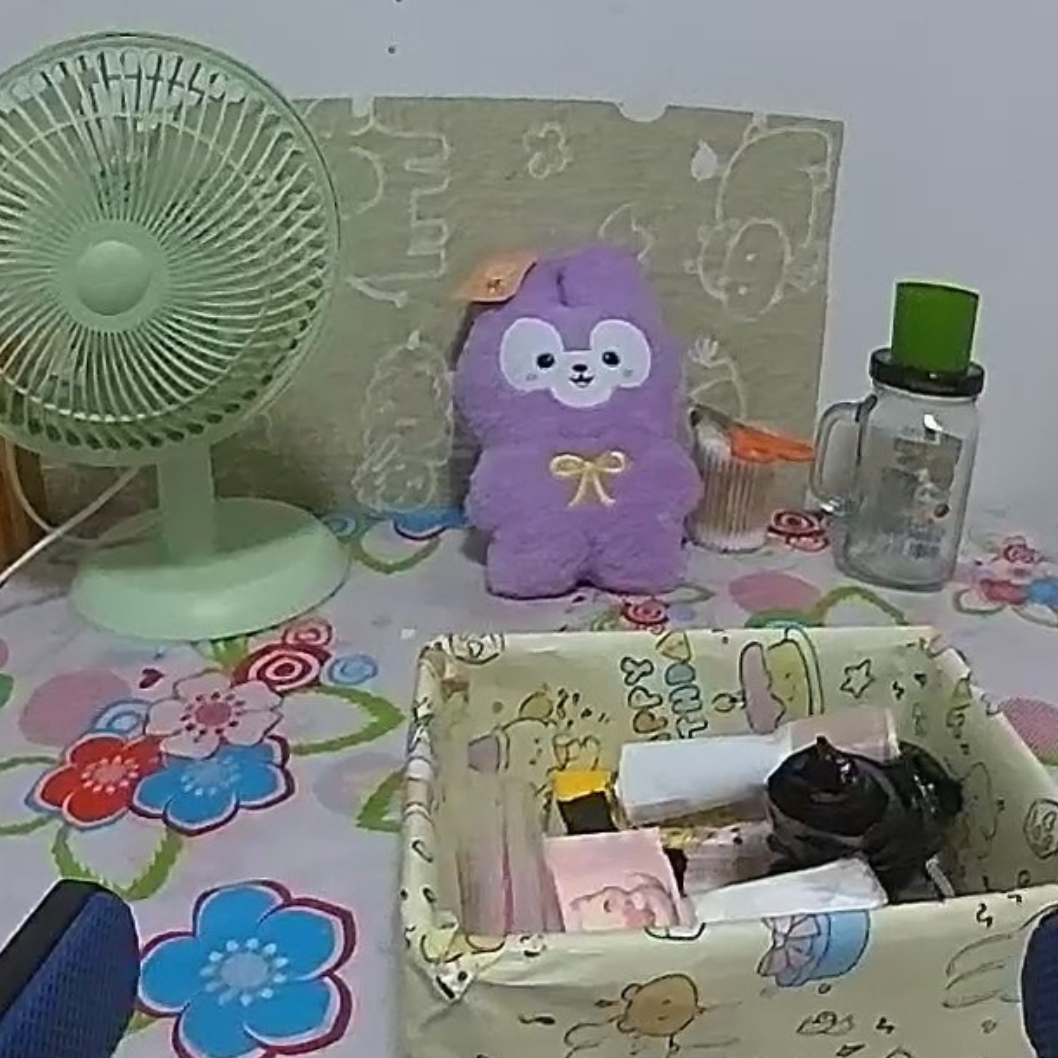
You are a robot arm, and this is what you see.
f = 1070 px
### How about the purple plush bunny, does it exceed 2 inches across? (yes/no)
yes

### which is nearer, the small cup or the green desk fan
the green desk fan

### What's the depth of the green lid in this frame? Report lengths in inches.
23.4 inches

